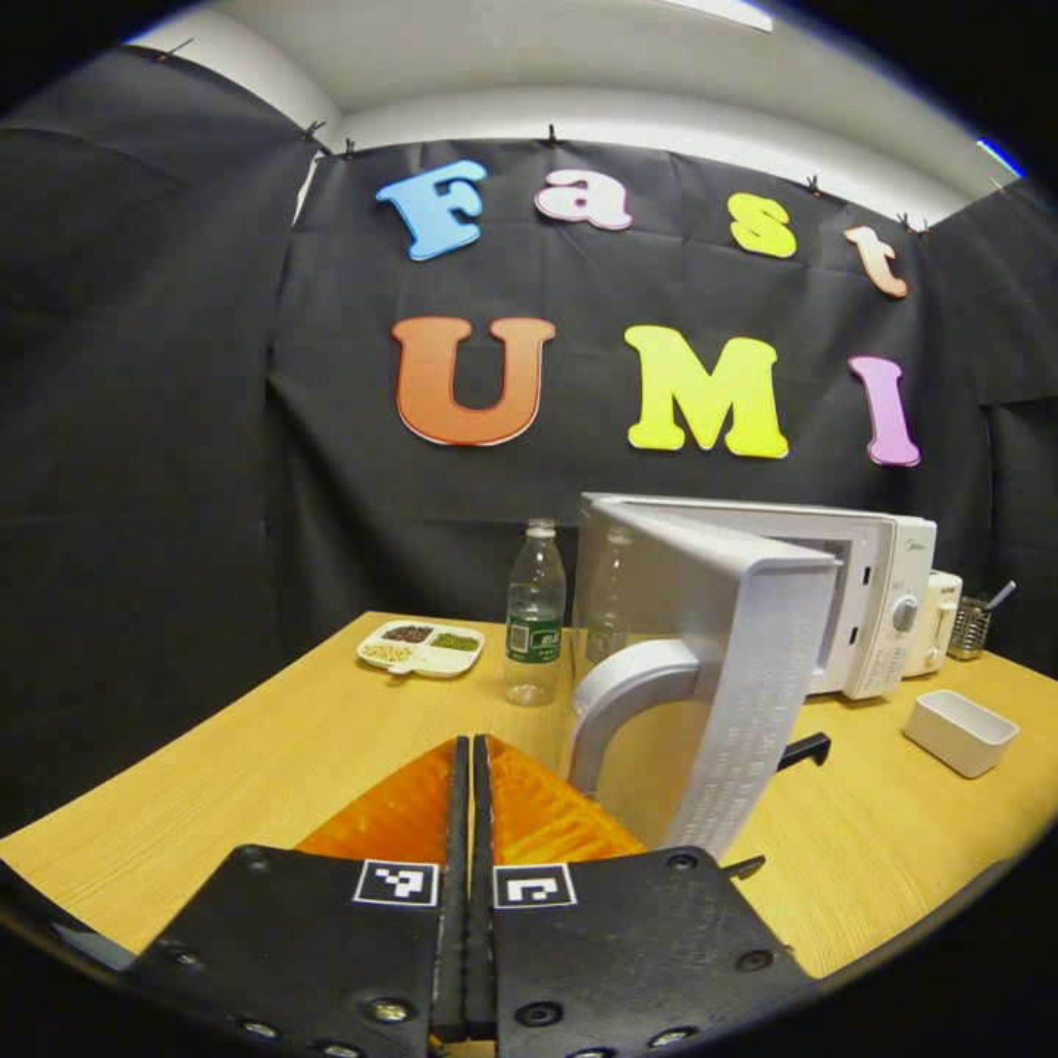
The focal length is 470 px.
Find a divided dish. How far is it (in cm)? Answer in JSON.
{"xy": [422, 647], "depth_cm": 58.7}
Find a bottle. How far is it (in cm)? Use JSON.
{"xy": [537, 610], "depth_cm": 46.1}
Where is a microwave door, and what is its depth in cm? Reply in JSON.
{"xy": [731, 647], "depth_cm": 9.6}
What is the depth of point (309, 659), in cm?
54.2
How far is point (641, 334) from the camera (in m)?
0.811
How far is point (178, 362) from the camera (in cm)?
57.4
